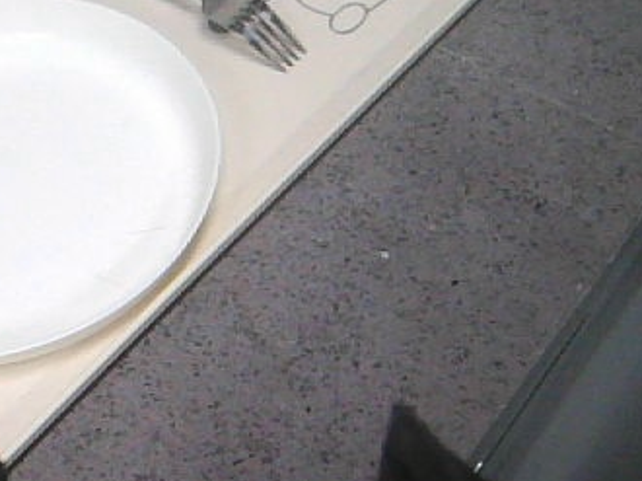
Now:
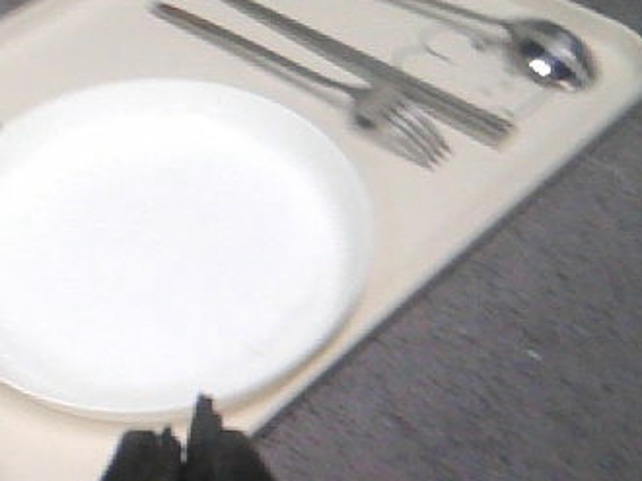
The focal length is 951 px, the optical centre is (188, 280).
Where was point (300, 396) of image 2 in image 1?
[154, 322]
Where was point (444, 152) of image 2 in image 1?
[298, 53]
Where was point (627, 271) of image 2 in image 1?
[479, 164]
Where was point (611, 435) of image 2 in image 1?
[463, 333]
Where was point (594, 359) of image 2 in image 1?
[446, 257]
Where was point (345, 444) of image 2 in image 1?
[200, 368]
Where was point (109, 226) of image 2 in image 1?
out of view
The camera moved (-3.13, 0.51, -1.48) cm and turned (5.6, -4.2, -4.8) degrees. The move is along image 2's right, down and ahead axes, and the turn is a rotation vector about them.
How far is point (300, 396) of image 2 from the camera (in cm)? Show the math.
Match in image 1: (154, 322)
Lens distortion: small
Corrected for the turn = (154, 322) rotated by (-5.6, 4.2, 4.8) degrees = (216, 416)
Shift in x = 216 - 300 = -84 px
Pixels from centre = 216 - 188 = 28 px
Depth = (focal length · move right - pixels from centre · move ahead) / shift = (951 · (-3.13) - 28 · (-1.48)) / (-84) = (-2976.63 - (-41.44)) / (-84) = -2935.19 / (-84) = 34.9 cm
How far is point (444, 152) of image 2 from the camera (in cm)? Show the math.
Match in image 1: (298, 53)
Lens distortion: small
Corrected for the turn = (298, 53) rotated by (-5.6, 4.2, 4.8) degrees = (381, 160)
Shift in x = 381 - 444 = -63 px
Pixels from centre = 381 - 188 = 193 px
Depth = (focal length · move right - pixels from centre · move ahead) / shift = (951 · (-3.13) - 193 · (-1.48)) / (-63) = (-2976.63 - (-285.64)) / (-63) = -2690.99 / (-63) = 42.7 cm
